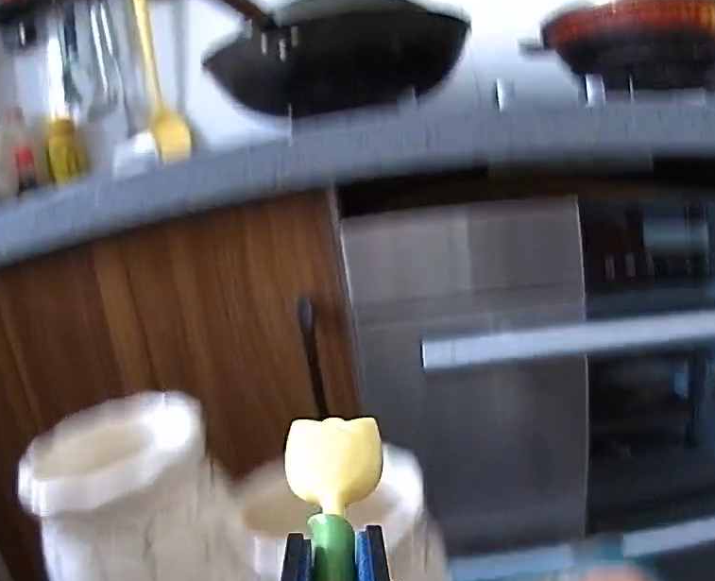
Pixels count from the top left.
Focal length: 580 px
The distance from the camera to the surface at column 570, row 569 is 303 millimetres.
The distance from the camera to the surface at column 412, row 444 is 501 millimetres.
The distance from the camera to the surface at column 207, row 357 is 497 millimetres.
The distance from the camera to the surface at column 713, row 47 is 602 millimetres.
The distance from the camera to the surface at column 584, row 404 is 489 millimetres.
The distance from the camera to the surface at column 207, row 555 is 198 millimetres.
